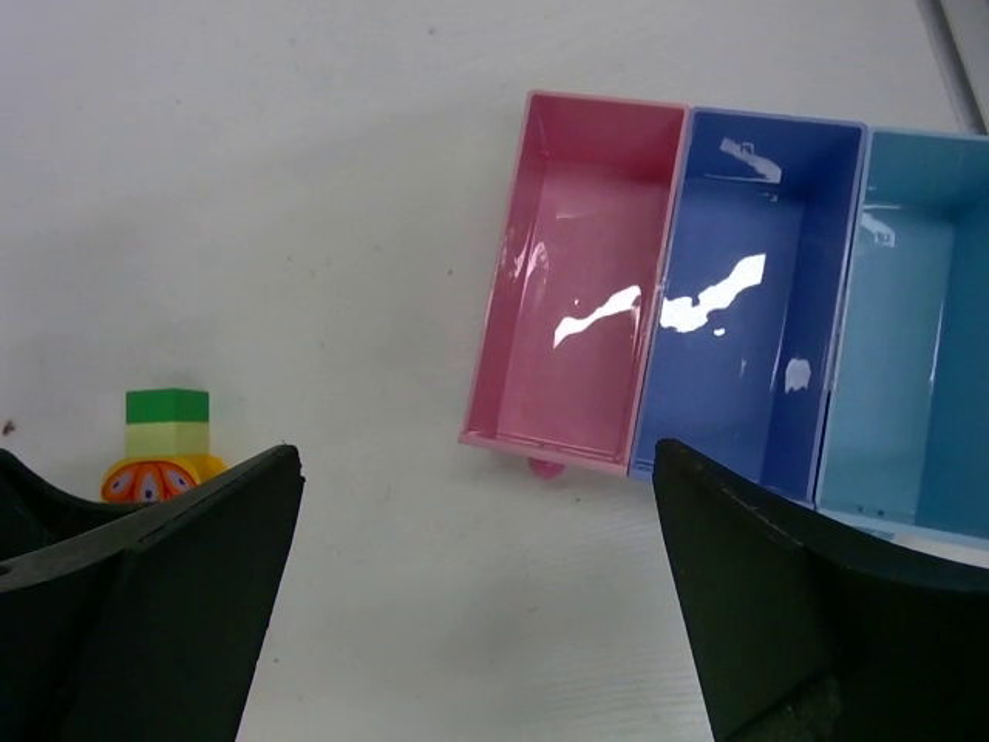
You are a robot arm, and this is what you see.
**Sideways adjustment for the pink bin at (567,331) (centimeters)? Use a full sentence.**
The off-center distance of the pink bin at (567,331) from the gripper centerline is 4.5 centimeters right.

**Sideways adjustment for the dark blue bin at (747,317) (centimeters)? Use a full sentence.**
The off-center distance of the dark blue bin at (747,317) from the gripper centerline is 13.8 centimeters right.

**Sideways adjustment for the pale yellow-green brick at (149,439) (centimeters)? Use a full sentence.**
The off-center distance of the pale yellow-green brick at (149,439) from the gripper centerline is 19.0 centimeters left.

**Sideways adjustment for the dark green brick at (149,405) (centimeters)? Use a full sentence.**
The off-center distance of the dark green brick at (149,405) from the gripper centerline is 19.1 centimeters left.

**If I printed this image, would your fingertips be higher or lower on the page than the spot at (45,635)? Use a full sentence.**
In the image, the fingertips appear higher than the spot at (45,635).

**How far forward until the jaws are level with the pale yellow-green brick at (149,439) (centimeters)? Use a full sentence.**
The fingertips would come level with the pale yellow-green brick at (149,439) after a forward move of 11.1 centimeters.

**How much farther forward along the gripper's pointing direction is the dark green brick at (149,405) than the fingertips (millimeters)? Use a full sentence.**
Projected onto the approach axis, the distance from the fingertips to the dark green brick at (149,405) comes to 127 millimeters.

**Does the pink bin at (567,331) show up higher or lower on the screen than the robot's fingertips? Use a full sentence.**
The pink bin at (567,331) is higher in the photo.

